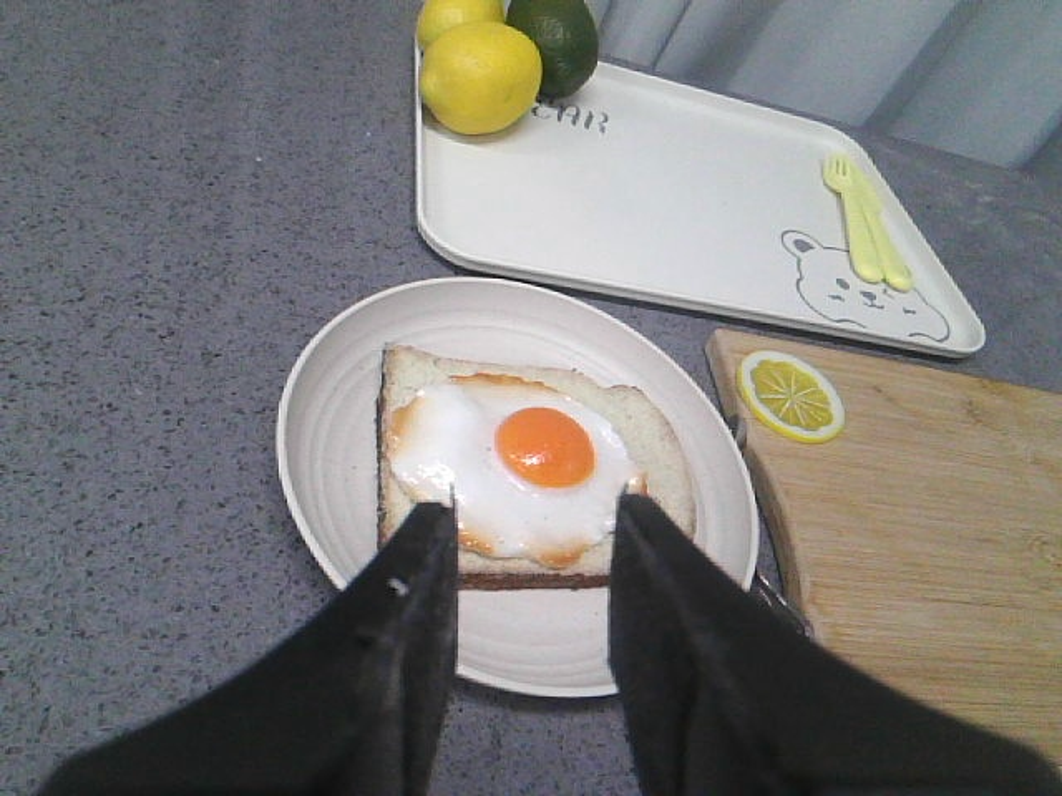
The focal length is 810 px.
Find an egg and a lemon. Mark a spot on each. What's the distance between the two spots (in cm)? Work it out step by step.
Egg: pixel (533, 465), depth ≈ 31.9 cm
Lemon: pixel (787, 393), depth ≈ 41.1 cm
Offset across the image ≈ 13.0 cm
Depth offset = 41.1 − 31.9 = 9.2 cm
Total distance = √(offset across the image² + depth offset²) = √(13.0² + 9.2²) = 15.9 cm
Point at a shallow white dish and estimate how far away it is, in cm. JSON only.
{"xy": [540, 639], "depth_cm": 29.8}
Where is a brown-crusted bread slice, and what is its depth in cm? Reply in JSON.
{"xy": [410, 368], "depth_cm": 34.1}
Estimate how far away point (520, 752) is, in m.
0.271
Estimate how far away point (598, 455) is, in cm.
33.6
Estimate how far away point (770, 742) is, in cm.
6.4
